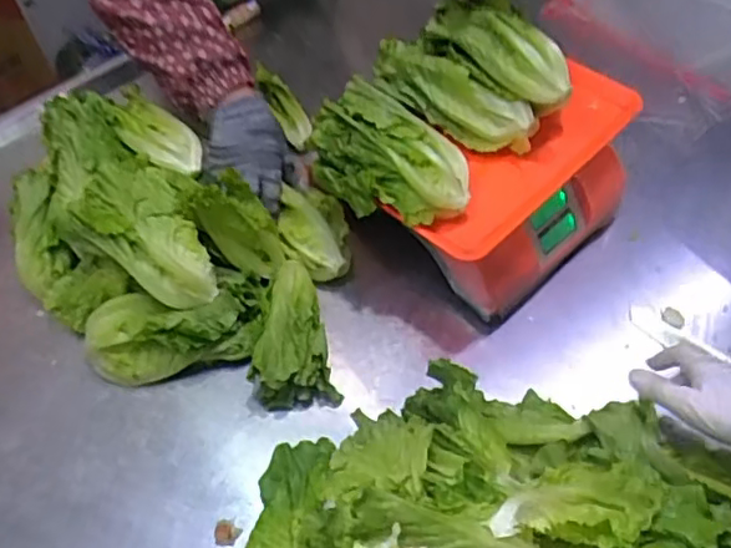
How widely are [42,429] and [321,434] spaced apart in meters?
0.274

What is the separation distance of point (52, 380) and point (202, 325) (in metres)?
0.173

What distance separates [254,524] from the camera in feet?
2.107

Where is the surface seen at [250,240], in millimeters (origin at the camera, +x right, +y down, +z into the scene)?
(-119, -34, 744)

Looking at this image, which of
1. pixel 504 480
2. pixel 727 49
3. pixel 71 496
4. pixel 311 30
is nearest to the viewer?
pixel 504 480

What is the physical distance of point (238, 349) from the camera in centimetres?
73.2

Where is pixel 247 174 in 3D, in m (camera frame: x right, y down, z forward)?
(-0.123, -0.103, 0.749)

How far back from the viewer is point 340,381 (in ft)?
2.374

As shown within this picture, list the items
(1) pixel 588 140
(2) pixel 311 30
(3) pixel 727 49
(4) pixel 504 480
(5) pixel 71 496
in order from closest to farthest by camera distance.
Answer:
(4) pixel 504 480 < (5) pixel 71 496 < (1) pixel 588 140 < (3) pixel 727 49 < (2) pixel 311 30

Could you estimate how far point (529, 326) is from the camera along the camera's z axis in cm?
75.4

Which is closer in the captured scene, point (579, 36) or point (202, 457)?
point (202, 457)

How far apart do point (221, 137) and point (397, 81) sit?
0.195 meters

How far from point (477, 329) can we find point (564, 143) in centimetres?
21.3

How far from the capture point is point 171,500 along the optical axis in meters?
0.659

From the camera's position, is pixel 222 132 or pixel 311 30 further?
pixel 311 30

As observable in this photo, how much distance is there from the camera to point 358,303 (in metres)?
0.776

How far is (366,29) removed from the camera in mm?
1075

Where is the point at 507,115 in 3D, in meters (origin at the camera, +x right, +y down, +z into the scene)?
(0.142, -0.159, 0.718)

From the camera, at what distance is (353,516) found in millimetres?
477

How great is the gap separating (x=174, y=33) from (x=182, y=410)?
392 millimetres

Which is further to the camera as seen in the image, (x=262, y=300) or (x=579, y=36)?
(x=579, y=36)

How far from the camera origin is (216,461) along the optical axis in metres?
0.691

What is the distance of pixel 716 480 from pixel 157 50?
0.667 metres
